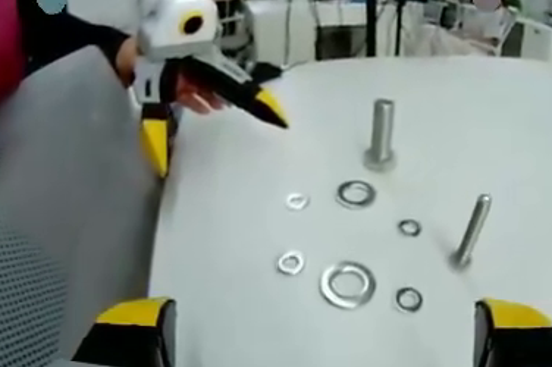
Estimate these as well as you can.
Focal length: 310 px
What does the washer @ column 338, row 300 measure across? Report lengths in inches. My estimate is 1.4 inches.
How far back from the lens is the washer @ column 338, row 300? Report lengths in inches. Looks like 7.2 inches.
